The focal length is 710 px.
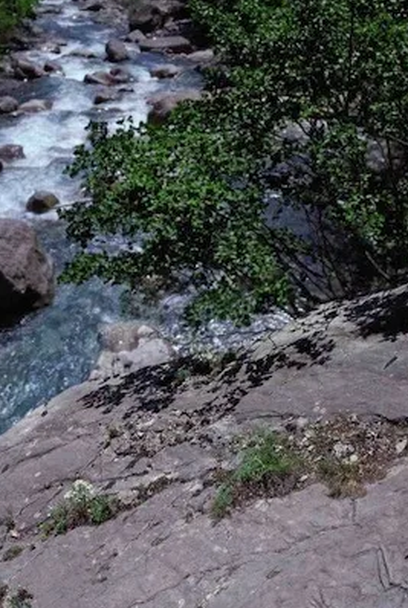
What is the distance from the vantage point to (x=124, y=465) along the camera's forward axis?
248 inches

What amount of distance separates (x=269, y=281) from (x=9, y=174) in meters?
11.0

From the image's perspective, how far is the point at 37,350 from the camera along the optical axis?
10.6 meters

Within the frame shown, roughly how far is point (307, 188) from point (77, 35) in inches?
1045

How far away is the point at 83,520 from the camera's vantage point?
5.78 m

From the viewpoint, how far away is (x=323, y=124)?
314 inches

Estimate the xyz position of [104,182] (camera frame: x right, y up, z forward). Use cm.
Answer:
(-104, 126, 742)

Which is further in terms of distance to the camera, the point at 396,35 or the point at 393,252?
the point at 393,252

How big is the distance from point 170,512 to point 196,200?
2.80 meters

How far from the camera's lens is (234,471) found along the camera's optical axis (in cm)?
547

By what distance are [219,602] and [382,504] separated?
119cm

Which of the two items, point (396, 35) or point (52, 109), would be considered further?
point (52, 109)

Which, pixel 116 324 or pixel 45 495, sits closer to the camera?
pixel 45 495

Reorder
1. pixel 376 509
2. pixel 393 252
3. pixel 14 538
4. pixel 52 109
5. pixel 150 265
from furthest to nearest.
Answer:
pixel 52 109 → pixel 393 252 → pixel 150 265 → pixel 14 538 → pixel 376 509

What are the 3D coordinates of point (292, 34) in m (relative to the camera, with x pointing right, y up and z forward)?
(0.93, 2.83, 7.61)

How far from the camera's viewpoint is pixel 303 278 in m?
8.55

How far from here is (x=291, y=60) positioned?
772 centimetres

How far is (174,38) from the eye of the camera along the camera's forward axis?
2899 cm

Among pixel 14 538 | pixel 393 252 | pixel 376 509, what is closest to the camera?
pixel 376 509

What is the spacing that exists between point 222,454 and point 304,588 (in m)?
1.79

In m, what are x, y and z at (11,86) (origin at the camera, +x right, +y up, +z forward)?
(-6.18, 6.98, 22.79)

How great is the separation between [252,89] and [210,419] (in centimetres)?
356

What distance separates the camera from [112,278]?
7.80 m
